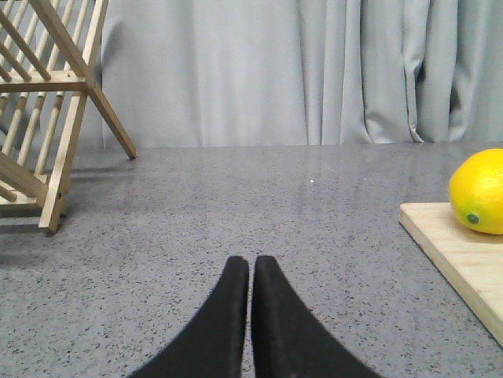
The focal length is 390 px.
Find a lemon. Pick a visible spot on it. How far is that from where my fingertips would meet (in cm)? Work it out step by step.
Where the fingertips would meet: pixel (250, 283), depth ≈ 11.6 cm
Lemon: pixel (475, 185), depth ≈ 31.2 cm
Forward = object depth − fingertip depth = 31.2 − 11.6 = 19.6 cm
Right of the fingertips ≈ 17.9 cm
Down from the fingertips ≈ -2.3 cm
Distance = √(forward² + right² + down²) = √(19.6² + 17.9² + (-2.3)²) = 26.6 cm
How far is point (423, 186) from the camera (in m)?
0.493
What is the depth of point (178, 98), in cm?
69.0
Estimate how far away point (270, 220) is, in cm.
40.8
